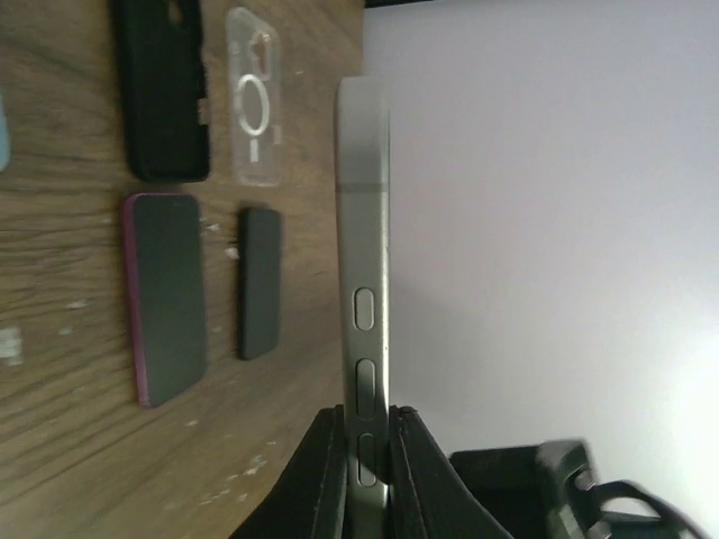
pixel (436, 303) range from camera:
0.827 metres
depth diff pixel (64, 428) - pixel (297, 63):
-0.266 metres
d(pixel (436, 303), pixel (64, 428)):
0.658 metres
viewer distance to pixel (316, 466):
0.066 metres
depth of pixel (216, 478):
0.389 metres
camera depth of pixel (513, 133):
0.762 metres
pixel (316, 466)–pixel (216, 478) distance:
0.379 metres
